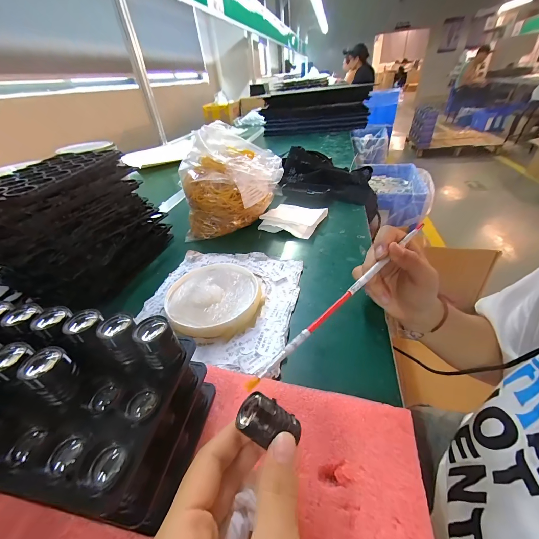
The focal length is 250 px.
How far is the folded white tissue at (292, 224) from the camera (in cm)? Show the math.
Edge pixels: (259, 217), (319, 224)
True span ≈ 11.7 cm
Span in pixels = √((319 - 259)² + (224 - 217)²) = 60 px
Distance from the camera = focal length × true span / span in pixels = 250 × 11.7 / 60 = 48.8 cm
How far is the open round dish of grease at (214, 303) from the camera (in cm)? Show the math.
Edge pixels: (164, 303), (262, 302)
True span ≈ 12.9 cm
Span in pixels = √((262 - 164)² + (303 - 302)²) = 98 px
Distance from the camera = focal length × true span / span in pixels = 250 × 12.9 / 98 = 32.9 cm
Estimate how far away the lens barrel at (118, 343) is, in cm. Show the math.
Edge pixels: (125, 314), (125, 366)
True span ≈ 3.6 cm
Span in pixels = 366 - 314 = 52 px
Distance from the camera = focal length × true span / span in pixels = 250 × 3.6 / 52 = 17.3 cm
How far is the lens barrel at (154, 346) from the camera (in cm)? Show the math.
Edge pixels: (143, 320), (171, 367)
True span ≈ 3.7 cm
Span in pixels = √((171 - 143)² + (367 - 320)²) = 55 px
Distance from the camera = focal length × true span / span in pixels = 250 × 3.7 / 55 = 16.8 cm
